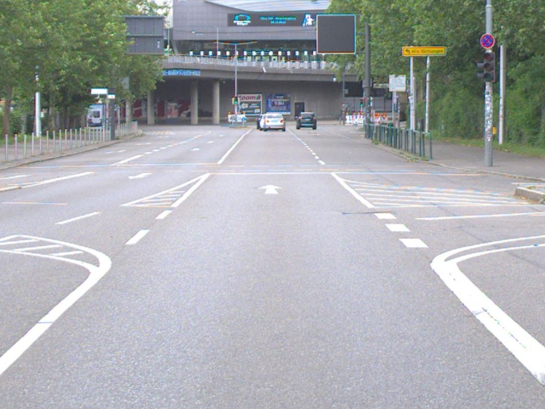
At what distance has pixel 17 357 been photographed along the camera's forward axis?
12923 millimetres

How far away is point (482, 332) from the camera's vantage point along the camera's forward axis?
14.6 m

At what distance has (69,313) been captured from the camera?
620 inches

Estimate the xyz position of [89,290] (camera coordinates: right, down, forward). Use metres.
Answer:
(-1.53, 0.71, 17.52)

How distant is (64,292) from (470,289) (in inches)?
136

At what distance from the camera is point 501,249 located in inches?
914

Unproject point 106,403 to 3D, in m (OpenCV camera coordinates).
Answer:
(-0.88, 1.05, 11.17)

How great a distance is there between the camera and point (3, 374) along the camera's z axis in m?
12.2

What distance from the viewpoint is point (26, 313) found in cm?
1587

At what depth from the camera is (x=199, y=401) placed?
36.3ft

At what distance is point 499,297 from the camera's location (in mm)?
17252

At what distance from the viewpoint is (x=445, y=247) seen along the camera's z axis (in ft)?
76.8

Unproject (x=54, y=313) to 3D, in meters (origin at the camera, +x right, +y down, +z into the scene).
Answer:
(-1.63, 0.81, 15.78)
